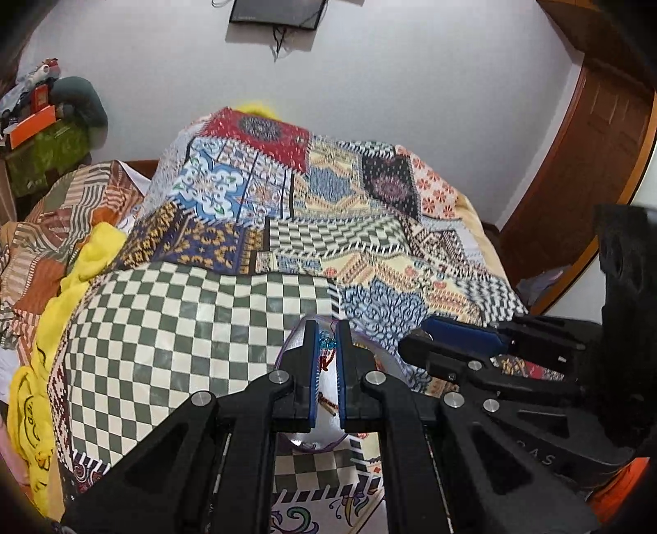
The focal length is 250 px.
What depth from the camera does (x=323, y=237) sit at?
0.35 metres

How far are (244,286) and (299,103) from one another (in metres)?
1.19

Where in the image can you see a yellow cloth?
[82,262]

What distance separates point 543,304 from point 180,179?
149.8 cm

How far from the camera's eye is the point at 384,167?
0.62m

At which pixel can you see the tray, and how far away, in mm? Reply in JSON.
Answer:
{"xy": [325, 411], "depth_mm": 150}

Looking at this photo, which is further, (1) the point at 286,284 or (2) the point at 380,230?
(2) the point at 380,230

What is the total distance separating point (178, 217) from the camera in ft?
0.90

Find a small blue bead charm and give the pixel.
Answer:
[327,343]

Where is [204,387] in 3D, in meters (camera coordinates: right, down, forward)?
(-0.090, 0.089, 0.151)

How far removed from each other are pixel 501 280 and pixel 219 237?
18.06 inches

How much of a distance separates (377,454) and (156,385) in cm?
16.8

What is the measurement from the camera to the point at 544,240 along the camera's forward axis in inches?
52.96

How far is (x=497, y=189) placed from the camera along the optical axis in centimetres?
163.3

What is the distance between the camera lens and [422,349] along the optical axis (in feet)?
0.41

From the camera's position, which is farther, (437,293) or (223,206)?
(223,206)

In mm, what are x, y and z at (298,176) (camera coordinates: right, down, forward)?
(-63, -180, 491)

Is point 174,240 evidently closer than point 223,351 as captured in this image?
No

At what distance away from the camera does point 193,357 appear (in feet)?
0.52

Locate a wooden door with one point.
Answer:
(583, 164)

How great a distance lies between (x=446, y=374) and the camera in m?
0.11
